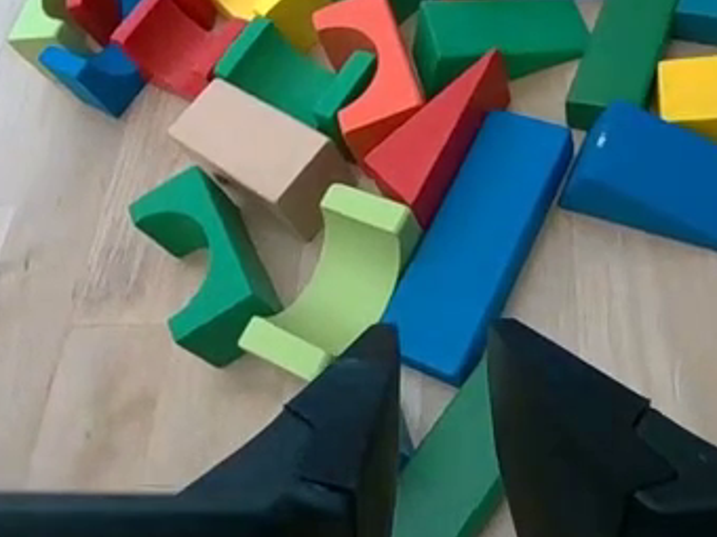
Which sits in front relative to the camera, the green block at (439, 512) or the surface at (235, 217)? The green block at (439, 512).
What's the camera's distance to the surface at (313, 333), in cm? 21.8 centimetres.
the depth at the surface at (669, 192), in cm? 19.8 centimetres.
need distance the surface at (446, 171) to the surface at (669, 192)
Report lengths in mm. 68 millimetres.
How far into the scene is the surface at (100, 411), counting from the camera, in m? 0.246 metres.
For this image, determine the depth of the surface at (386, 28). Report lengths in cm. 24.0 centimetres.
